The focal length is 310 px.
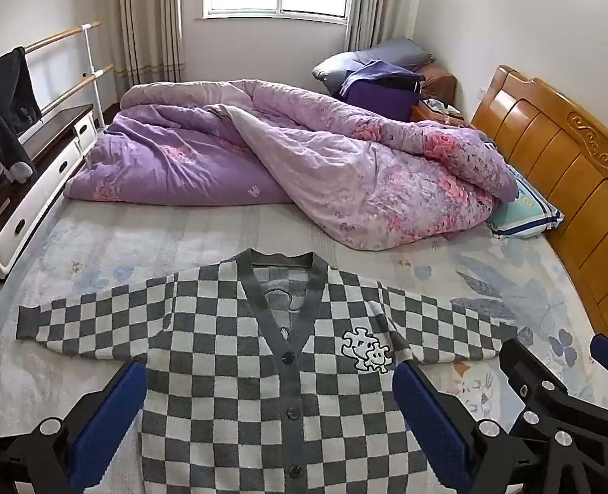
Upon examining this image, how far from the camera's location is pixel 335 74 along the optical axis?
88.88 inches

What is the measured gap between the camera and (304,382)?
1.926ft

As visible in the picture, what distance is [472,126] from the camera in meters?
1.64

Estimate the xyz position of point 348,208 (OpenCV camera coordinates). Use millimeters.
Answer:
(135, -118, 928)

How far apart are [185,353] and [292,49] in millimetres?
3034

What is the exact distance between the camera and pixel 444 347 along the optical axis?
687 millimetres

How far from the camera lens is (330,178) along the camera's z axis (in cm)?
93.2

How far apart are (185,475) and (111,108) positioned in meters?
3.53

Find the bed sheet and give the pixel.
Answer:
(370,264)

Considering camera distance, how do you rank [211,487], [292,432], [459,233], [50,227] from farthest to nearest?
[459,233], [50,227], [292,432], [211,487]

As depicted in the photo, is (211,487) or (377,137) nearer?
(211,487)

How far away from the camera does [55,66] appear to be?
1572 mm

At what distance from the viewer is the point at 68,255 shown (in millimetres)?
719

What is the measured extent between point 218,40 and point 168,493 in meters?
3.33

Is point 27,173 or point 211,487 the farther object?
point 27,173

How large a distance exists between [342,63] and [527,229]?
203.8 centimetres

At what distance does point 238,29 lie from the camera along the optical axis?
96.15 inches

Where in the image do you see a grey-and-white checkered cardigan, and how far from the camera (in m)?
(270, 405), 0.543 m

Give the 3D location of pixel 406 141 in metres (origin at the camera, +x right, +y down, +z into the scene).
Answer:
(0.368, -0.375, 1.013)
